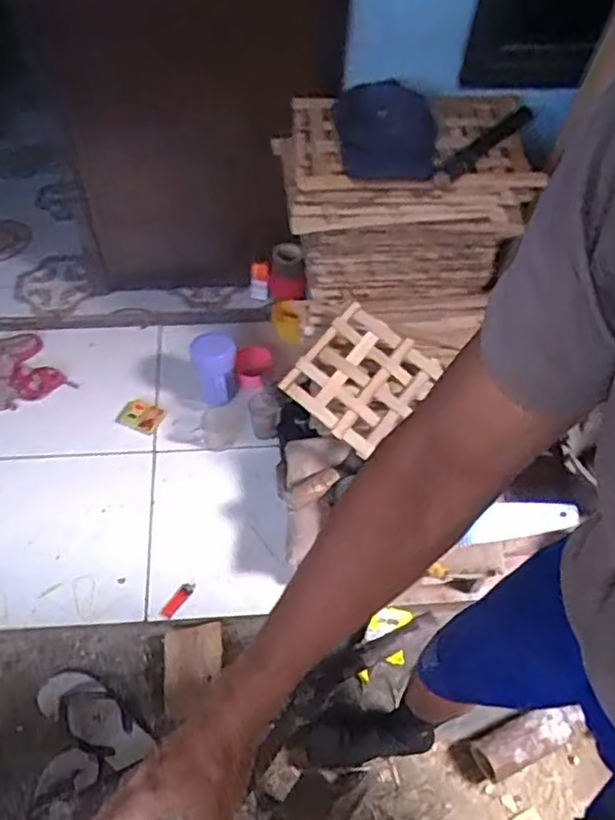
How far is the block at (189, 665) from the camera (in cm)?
122.3
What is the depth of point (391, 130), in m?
1.108
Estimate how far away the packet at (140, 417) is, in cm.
149.1
